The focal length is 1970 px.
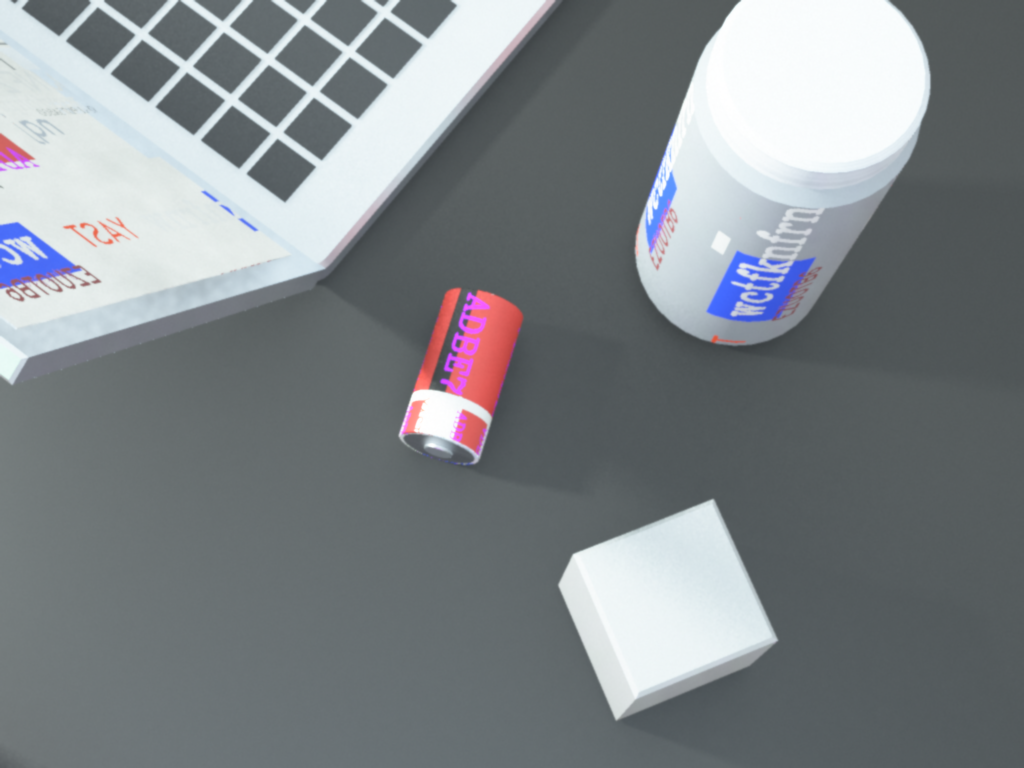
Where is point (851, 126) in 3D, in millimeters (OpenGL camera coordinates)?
(90, 68, -520)

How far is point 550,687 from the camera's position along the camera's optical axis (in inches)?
23.96

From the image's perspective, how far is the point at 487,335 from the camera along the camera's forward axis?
615 mm

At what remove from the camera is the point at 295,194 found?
63.9cm

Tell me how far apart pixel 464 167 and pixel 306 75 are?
0.198 feet

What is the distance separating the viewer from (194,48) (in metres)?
0.651

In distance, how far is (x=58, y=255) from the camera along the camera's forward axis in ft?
1.681

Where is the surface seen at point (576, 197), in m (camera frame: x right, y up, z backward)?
(0.022, 0.062, -0.660)

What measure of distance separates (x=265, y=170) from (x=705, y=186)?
0.528 feet

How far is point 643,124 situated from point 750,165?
14.6 cm

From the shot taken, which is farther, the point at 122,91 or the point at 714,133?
the point at 122,91

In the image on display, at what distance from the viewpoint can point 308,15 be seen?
65.9cm

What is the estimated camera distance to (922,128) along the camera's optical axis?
678 millimetres

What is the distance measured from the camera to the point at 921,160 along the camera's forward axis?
67.4 cm

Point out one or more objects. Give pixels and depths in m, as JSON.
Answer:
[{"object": "battery", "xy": [461, 376], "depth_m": 0.610}]

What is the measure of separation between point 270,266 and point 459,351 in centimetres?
6.4

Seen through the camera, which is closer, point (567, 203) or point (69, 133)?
point (69, 133)

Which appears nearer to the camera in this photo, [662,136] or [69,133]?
[69,133]
